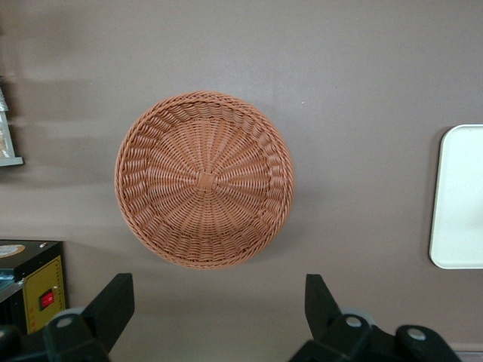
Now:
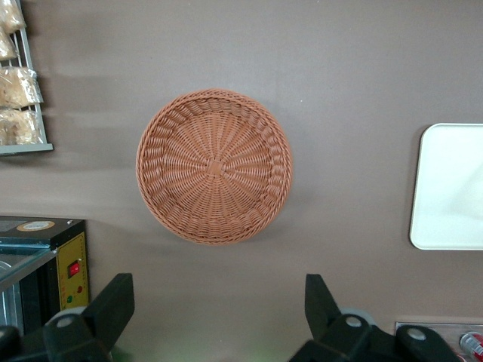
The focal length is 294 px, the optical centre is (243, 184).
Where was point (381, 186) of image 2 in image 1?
[395, 197]
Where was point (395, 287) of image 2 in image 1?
[414, 311]
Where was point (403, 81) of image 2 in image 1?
[418, 77]
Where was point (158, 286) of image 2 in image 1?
[145, 314]
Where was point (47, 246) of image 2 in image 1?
[11, 278]
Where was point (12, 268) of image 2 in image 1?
out of view
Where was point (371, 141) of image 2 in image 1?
[383, 146]
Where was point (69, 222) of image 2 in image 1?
[41, 246]
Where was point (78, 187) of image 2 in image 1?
[53, 205]
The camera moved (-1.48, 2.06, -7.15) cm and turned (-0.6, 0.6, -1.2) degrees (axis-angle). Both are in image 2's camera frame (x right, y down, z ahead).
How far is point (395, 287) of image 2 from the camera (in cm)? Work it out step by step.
In image 1: (414, 311)
Lens distortion: small
Corrected for the turn = (414, 311) rotated by (0.6, -0.6, 1.2) degrees = (407, 310)
Disparity in y = 310 - 287 = 23 px
Pixels from centre = 310 - 184 = 126 px
Depth = (focal length × move down - pixels from centre × move ahead) / disparity = (294 × 2.06 - 126 × (-7.15)) / 23 = (605.64 - (-900.9)) / 23 = 1506.54 / 23 = 65.5 cm
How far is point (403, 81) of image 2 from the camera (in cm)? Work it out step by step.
In image 1: (418, 77)
Lens distortion: small
Corrected for the turn = (418, 77) rotated by (0.6, -0.6, 1.2) degrees = (417, 78)
Disparity in x = 417 - 403 = 14 px
Pixels from centre = 417 - 243 = 174 px
Depth = (focal length × move right - pixels from centre × move ahead) / disparity = (294 × (-1.48) - 174 × (-7.15)) / 14 = (-435.12 - (-1244.1)) / 14 = 808.98 / 14 = 57.8 cm
